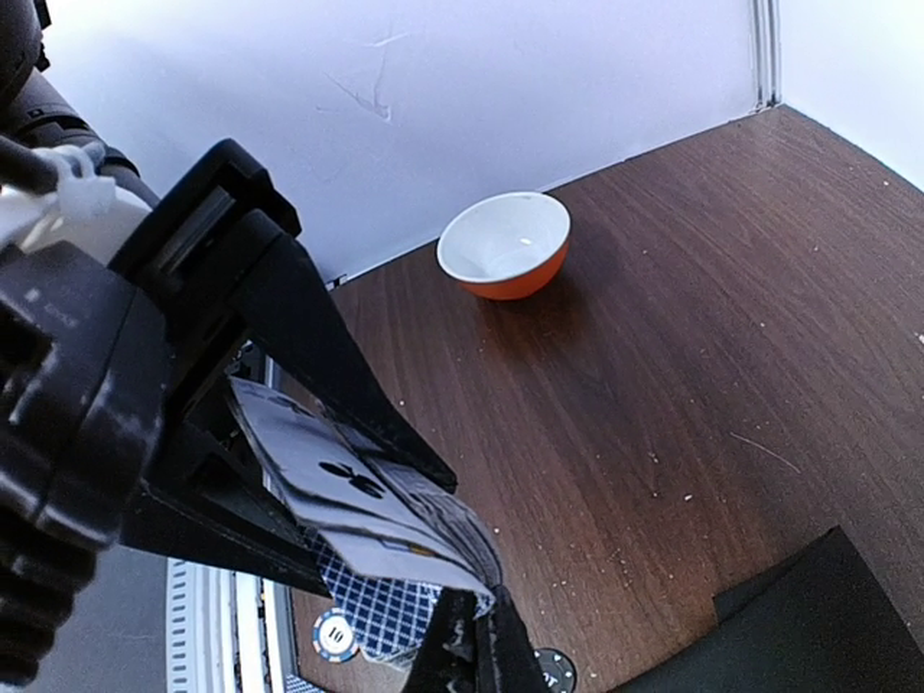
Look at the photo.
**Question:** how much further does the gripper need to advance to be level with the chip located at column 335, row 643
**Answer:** Something like 11.7 centimetres.

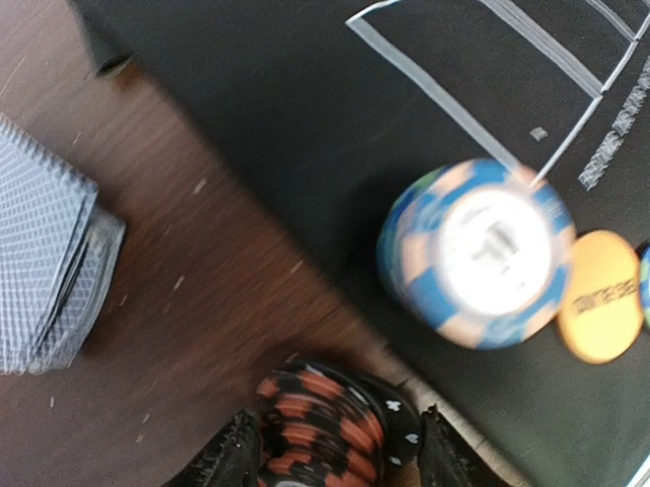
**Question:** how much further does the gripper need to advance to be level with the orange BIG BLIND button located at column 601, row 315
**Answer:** Something like 1.8 centimetres.

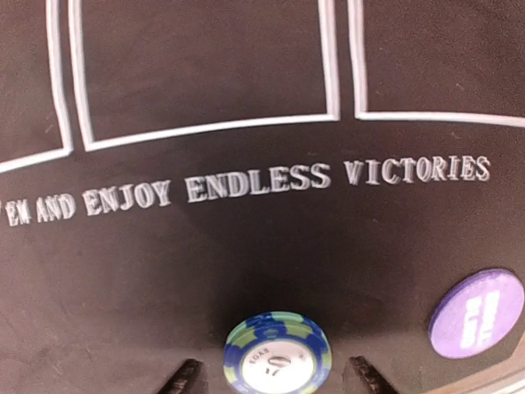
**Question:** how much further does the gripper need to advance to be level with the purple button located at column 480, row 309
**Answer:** Something like 1.3 centimetres.

